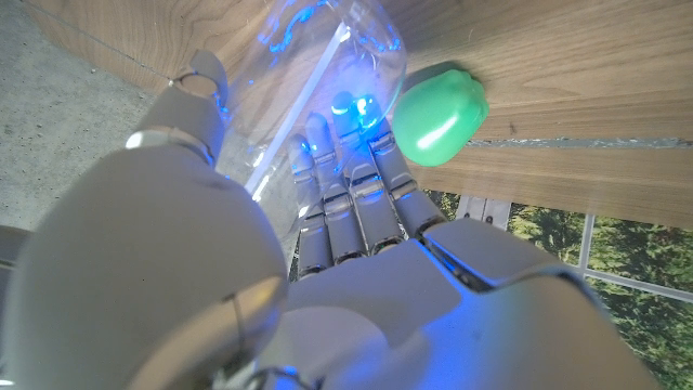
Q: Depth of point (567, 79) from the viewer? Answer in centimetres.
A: 17.4 centimetres
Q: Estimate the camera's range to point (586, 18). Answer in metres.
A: 0.134 metres
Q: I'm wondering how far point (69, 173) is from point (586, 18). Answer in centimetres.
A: 89.3 centimetres
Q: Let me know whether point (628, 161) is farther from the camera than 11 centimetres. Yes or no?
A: yes
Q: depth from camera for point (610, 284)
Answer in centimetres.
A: 37.2 centimetres
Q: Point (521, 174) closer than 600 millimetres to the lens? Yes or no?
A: yes
